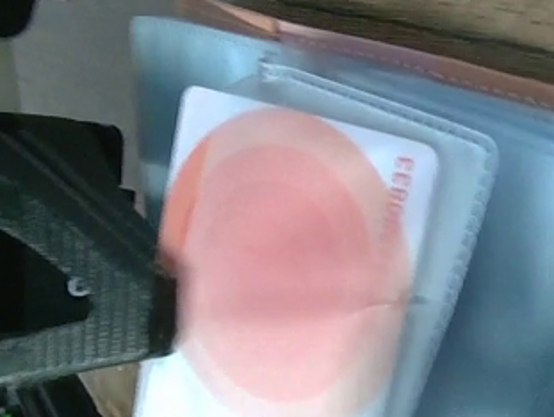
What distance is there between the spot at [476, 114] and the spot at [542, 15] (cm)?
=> 1.8 cm
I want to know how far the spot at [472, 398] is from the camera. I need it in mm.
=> 101 mm
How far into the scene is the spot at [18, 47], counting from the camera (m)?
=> 0.409 m
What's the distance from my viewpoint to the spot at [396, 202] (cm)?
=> 9.8 cm
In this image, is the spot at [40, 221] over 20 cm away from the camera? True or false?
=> false
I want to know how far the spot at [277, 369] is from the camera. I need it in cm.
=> 11.3 cm
